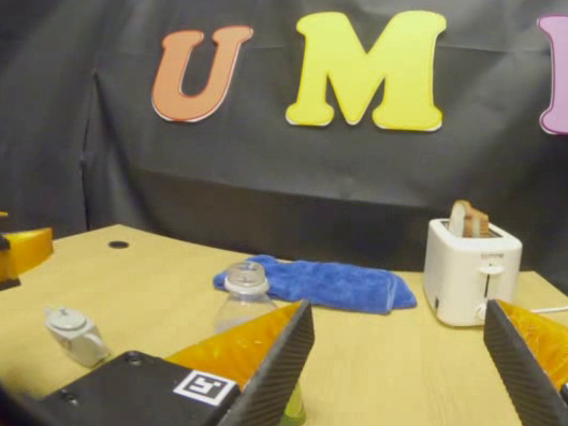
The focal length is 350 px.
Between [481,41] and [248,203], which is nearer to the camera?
[481,41]

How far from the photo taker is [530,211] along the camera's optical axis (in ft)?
1.90

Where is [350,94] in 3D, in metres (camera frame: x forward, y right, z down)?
(0.712, 0.139, -0.296)

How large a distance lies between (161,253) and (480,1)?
103.9cm

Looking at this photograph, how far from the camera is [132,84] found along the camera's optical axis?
1033 mm

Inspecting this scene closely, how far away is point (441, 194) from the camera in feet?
2.13

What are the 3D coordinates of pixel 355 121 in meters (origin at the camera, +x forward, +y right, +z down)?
(0.715, 0.153, -0.226)

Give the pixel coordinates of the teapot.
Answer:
(77, 335)

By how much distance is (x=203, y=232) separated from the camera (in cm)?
94.6

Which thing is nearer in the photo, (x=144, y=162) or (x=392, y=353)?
(x=392, y=353)

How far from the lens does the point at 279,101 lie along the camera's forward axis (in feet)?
2.60

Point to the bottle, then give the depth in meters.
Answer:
(245, 296), 0.252 meters

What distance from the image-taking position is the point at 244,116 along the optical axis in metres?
0.84

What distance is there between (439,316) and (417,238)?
0.810 ft

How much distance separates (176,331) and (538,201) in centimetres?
73.1

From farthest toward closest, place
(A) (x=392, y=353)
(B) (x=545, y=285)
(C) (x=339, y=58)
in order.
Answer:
(C) (x=339, y=58) → (B) (x=545, y=285) → (A) (x=392, y=353)

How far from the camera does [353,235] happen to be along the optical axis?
0.76 meters

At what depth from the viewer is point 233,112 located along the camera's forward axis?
2.788ft

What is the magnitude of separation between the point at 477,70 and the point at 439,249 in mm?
439
